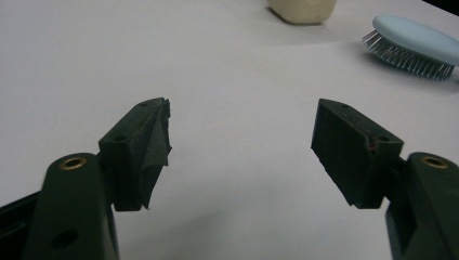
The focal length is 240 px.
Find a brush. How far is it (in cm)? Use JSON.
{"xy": [410, 46], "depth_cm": 27.2}
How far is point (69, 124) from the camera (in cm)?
15.5
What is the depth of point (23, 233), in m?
0.060
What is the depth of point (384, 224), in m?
0.140
